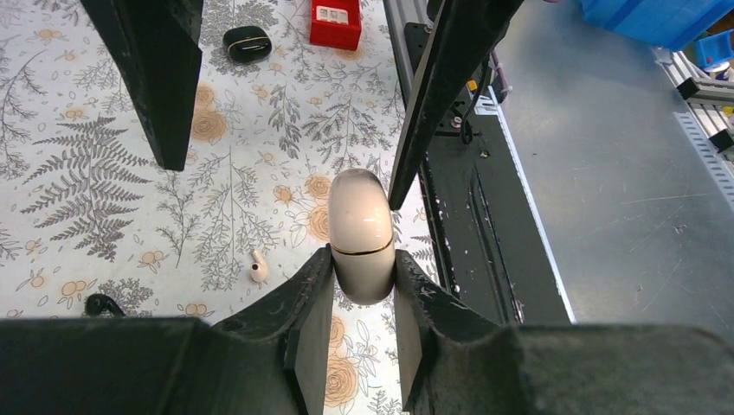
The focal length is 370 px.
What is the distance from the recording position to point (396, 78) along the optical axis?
0.497 m

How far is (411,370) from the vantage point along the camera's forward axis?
0.294 ft

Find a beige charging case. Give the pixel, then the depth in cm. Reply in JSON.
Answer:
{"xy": [361, 220], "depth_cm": 12.5}

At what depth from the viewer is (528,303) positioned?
0.386 m

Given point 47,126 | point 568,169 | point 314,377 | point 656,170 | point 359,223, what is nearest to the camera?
point 314,377

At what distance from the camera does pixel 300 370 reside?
0.076 metres

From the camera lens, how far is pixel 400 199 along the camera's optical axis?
0.143 metres

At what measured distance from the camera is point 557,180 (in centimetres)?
47.6

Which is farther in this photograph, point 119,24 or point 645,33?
point 645,33

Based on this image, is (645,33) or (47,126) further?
(645,33)

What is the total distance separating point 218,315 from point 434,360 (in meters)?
0.297

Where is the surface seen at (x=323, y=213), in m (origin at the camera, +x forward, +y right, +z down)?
(0.382, -0.047, 0.002)

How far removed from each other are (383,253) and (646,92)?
70.4 cm

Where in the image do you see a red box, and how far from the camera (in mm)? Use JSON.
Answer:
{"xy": [336, 21], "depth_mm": 501}

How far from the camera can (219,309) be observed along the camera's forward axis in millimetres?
318

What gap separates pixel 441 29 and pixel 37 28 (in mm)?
508

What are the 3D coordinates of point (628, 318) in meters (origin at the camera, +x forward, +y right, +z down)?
(0.406, 0.287, 0.118)

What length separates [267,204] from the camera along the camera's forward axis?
14.67 inches

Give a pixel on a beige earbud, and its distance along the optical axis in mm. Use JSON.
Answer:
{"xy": [259, 269], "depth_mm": 326}

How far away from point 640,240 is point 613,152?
0.137m
